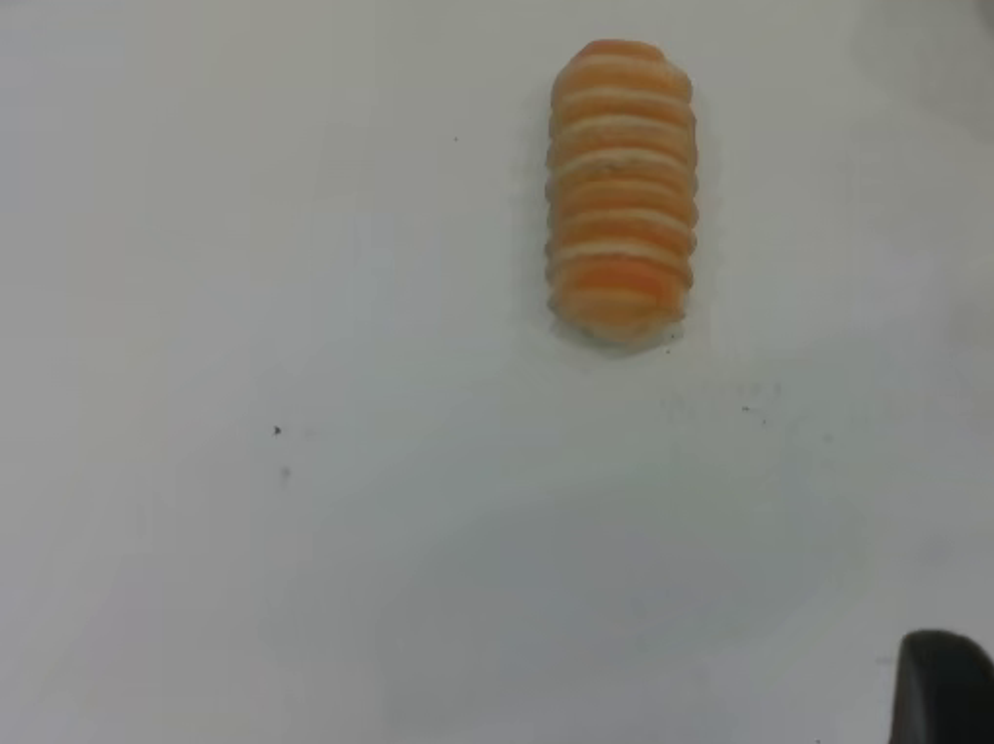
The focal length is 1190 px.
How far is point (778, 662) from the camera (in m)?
0.44
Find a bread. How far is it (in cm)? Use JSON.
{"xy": [621, 157], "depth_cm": 49.5}
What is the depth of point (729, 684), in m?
0.44
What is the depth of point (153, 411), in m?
0.51
